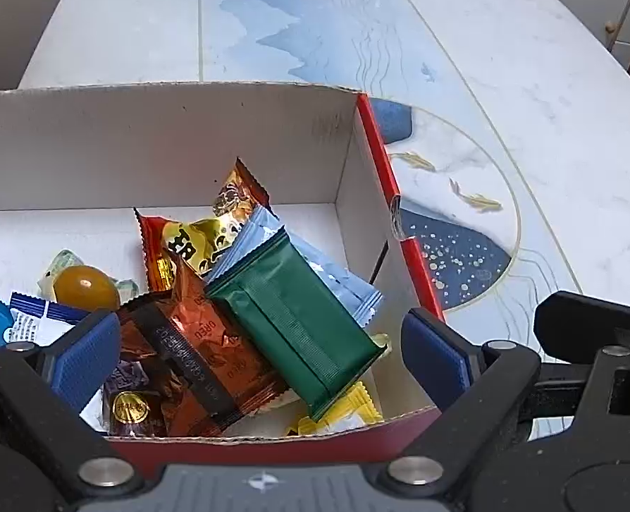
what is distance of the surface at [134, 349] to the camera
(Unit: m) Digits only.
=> 0.252
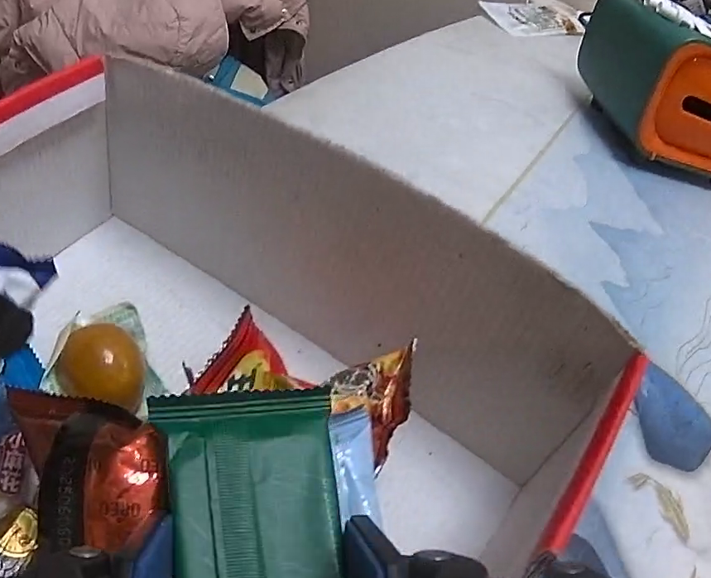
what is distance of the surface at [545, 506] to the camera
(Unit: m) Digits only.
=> 0.195
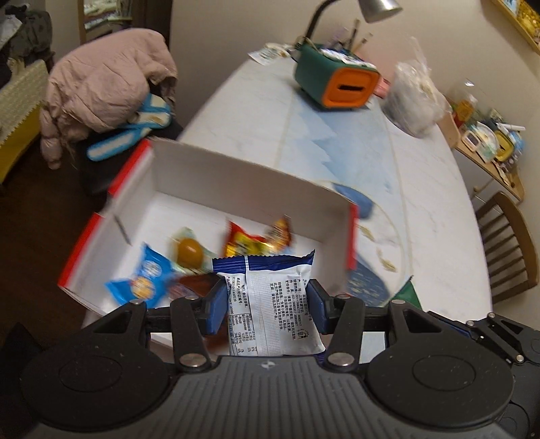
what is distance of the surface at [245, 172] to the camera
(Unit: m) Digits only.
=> 0.310
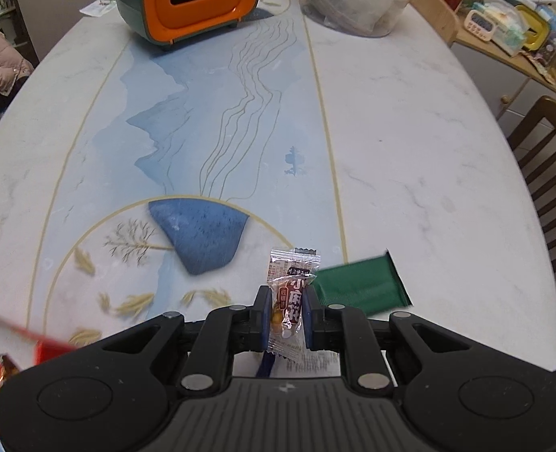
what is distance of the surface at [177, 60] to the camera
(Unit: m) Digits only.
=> 0.353
